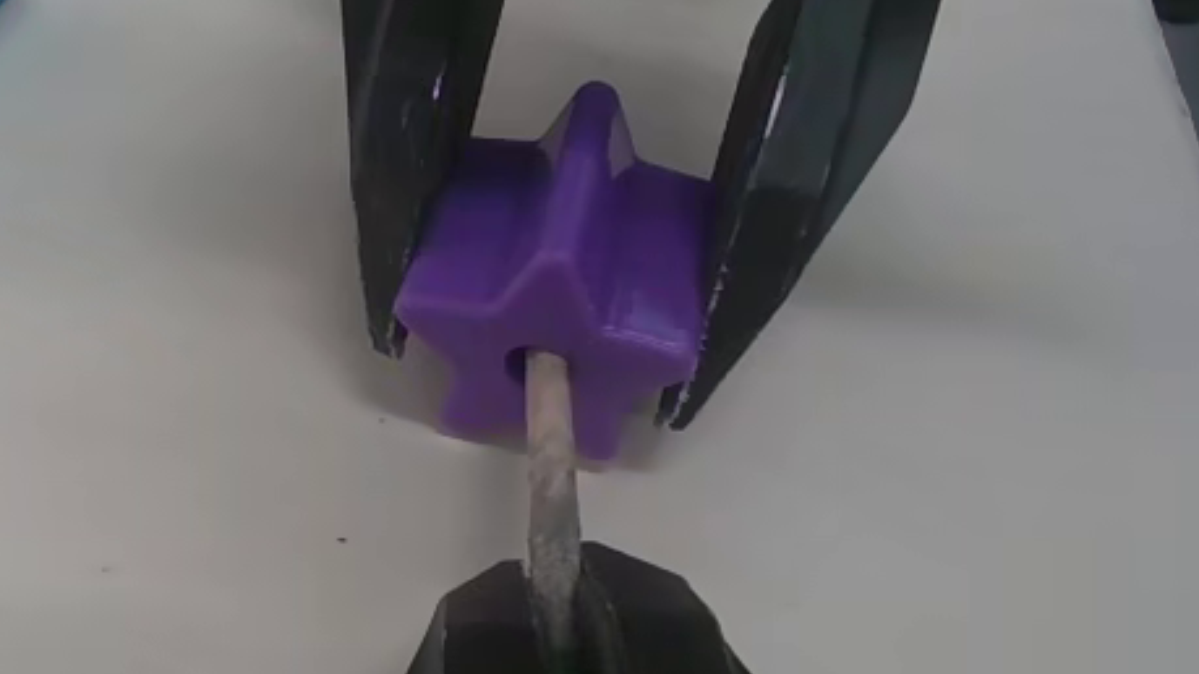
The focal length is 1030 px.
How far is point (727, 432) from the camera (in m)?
0.128
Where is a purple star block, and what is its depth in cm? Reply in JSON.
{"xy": [560, 246], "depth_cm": 10.0}
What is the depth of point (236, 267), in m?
0.133
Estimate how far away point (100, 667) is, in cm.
10.3
